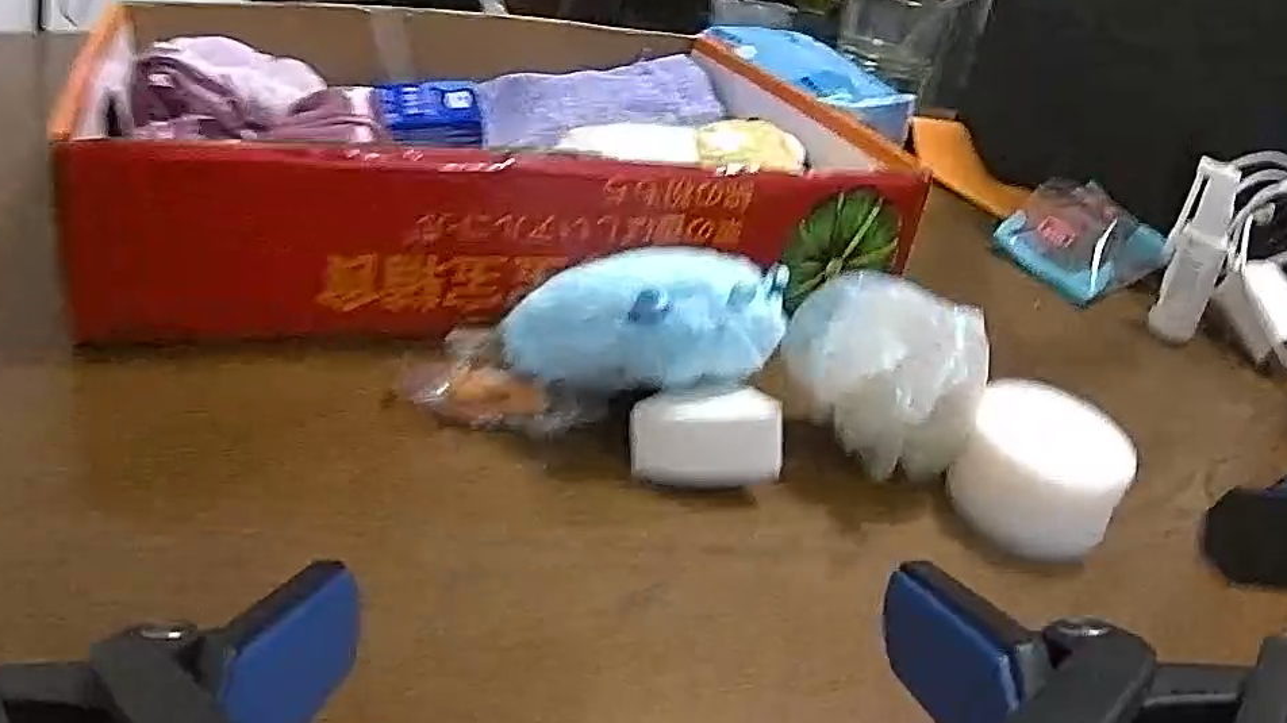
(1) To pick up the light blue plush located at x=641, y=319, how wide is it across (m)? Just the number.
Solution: 0.040
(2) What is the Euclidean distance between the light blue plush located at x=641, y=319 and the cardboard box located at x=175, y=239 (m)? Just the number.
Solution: 0.144
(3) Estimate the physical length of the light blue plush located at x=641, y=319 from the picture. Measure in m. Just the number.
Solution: 0.085
